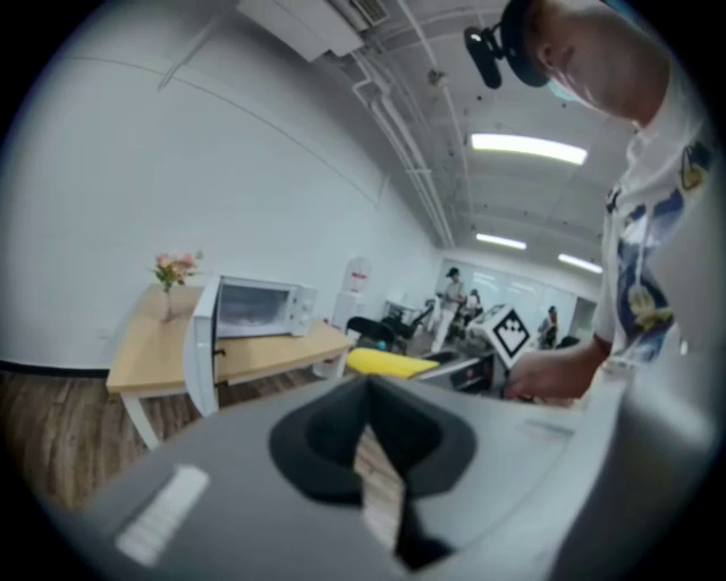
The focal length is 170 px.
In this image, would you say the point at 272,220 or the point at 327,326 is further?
the point at 272,220

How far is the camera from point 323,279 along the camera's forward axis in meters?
1.994

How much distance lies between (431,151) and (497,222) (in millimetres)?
3130

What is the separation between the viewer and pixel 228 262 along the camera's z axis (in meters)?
1.120

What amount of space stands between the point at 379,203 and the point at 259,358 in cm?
250.3

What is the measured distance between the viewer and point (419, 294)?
484.4 cm

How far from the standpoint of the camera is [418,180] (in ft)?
7.500

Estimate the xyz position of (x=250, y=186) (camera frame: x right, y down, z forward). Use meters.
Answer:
(-0.885, -0.809, 1.065)

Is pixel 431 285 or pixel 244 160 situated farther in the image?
pixel 431 285

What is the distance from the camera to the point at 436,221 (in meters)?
3.532

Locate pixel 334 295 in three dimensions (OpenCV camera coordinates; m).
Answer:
(-0.392, 0.066, 2.206)

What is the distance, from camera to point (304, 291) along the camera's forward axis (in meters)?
0.740

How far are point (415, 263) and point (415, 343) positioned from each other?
193.1cm

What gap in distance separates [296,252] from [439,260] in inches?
194.13

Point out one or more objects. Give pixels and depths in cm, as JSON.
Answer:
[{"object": "white microwave", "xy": [260, 305], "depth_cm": 86.5}]

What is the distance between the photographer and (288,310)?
29.12 inches

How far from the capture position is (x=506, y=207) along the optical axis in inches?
123.02

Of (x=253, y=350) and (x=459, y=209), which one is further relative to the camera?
(x=459, y=209)
